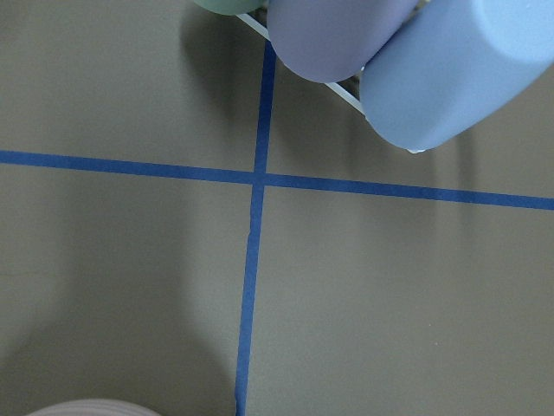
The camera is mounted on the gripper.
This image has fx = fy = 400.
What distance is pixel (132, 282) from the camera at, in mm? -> 324 mm
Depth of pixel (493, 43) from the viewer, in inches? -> 7.0 in
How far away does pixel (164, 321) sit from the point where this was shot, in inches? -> 12.9 in
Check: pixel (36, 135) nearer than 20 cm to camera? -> no
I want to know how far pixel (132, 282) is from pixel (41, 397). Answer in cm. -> 11.8 cm
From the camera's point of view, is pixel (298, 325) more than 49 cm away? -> no
